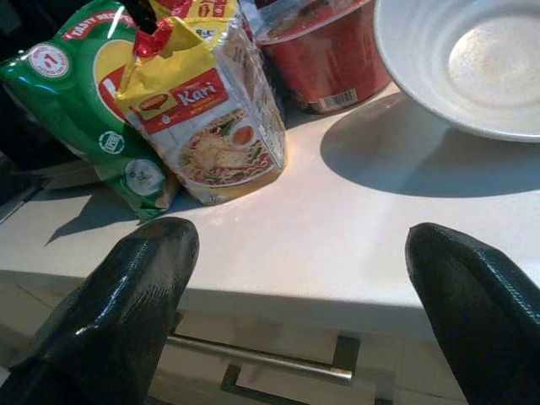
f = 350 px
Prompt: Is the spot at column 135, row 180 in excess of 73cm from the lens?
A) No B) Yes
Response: A)

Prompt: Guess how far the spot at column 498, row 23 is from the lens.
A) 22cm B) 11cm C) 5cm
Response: A)

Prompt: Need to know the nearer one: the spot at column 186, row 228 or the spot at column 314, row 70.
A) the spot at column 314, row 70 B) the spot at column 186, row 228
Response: B)

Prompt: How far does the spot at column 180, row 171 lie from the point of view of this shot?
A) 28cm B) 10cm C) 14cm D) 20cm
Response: A)

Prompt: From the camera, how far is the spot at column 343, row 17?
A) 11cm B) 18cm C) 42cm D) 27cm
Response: D)

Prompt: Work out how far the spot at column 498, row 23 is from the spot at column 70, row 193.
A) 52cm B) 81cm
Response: A)

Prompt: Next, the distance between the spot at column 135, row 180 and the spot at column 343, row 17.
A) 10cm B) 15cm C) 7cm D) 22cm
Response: D)

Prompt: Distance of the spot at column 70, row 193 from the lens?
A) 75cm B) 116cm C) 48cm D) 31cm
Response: C)

